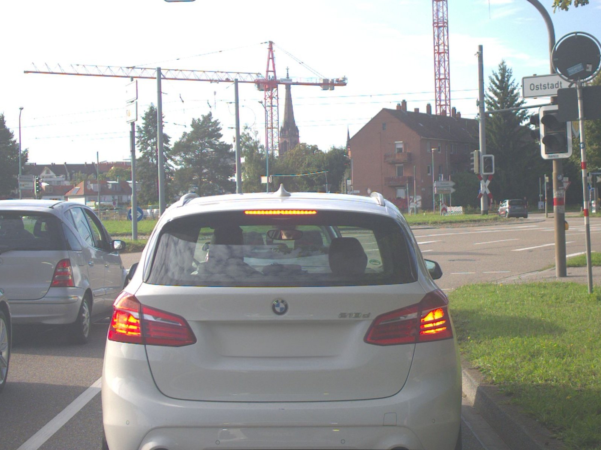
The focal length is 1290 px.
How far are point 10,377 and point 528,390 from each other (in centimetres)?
406

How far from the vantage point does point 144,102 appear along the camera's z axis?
37808 mm

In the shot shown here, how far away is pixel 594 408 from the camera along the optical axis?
323 inches

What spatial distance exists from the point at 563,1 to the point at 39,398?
198 inches

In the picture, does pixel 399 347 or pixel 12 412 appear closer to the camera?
pixel 399 347

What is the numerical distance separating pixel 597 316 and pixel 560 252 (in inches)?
739

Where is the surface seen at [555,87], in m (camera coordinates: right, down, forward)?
(4.69, -2.51, 23.63)

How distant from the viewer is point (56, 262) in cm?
1335

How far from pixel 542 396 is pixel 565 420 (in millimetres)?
872

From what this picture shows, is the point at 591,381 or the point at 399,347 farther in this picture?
the point at 591,381

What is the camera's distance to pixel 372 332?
5.86 m

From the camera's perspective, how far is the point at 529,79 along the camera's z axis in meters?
23.8

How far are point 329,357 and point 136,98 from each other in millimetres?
33685

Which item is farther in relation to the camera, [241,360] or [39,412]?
[39,412]

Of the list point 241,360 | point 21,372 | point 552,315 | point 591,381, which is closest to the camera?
point 241,360

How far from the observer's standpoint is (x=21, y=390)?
1053 cm

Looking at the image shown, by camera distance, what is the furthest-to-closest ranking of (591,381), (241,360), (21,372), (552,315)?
(552,315) → (21,372) → (591,381) → (241,360)

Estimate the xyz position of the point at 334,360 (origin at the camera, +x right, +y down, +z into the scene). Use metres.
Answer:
(0.16, 0.61, 5.86)

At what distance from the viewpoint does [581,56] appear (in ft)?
56.1

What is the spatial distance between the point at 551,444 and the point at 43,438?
3.26 m

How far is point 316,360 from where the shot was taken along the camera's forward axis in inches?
231

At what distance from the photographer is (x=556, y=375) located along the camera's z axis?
9913mm

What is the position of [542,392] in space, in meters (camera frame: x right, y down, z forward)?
(1.70, 1.17, 9.04)
